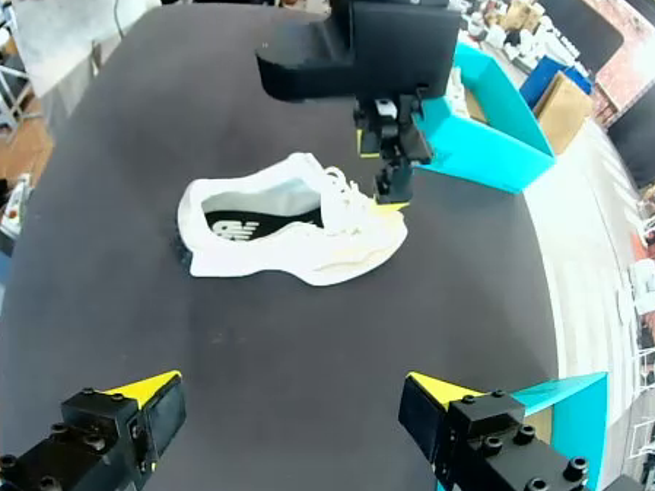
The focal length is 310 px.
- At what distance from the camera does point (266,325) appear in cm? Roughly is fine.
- 36 cm.
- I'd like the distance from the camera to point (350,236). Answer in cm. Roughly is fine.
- 35 cm.
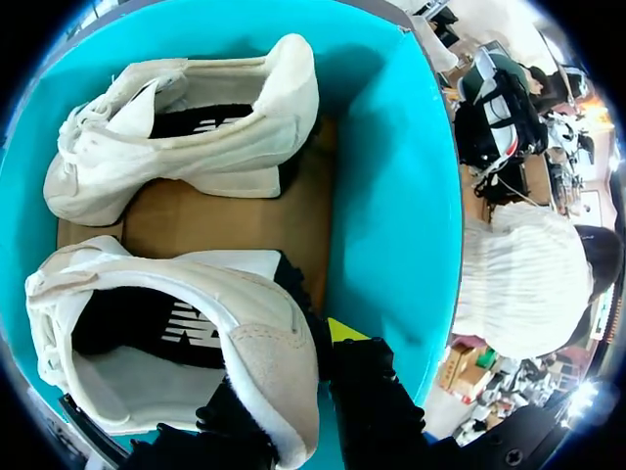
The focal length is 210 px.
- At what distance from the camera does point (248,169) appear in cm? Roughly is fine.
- 14 cm.
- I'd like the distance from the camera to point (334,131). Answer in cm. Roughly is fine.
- 20 cm.
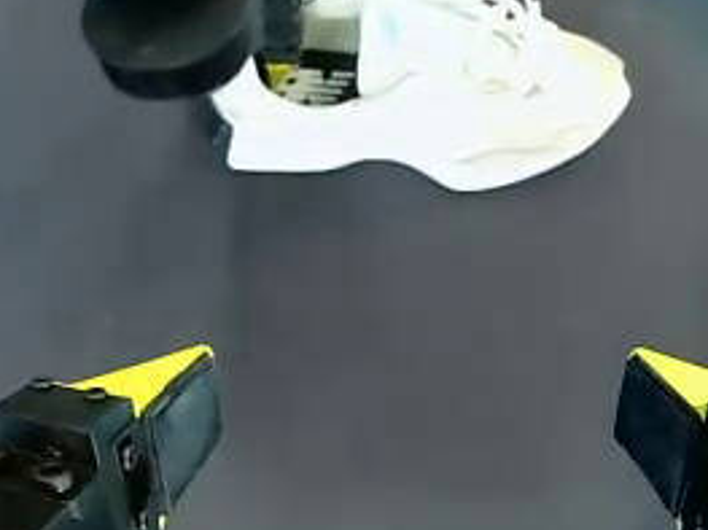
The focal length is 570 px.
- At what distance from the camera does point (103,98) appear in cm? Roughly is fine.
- 38 cm.
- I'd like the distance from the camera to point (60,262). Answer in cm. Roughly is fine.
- 36 cm.
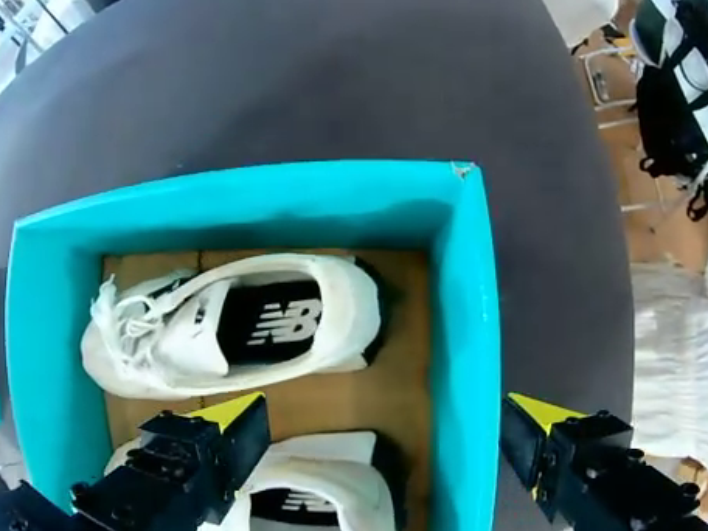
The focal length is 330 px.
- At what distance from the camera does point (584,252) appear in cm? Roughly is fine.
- 27 cm.
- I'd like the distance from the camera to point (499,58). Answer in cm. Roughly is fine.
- 32 cm.
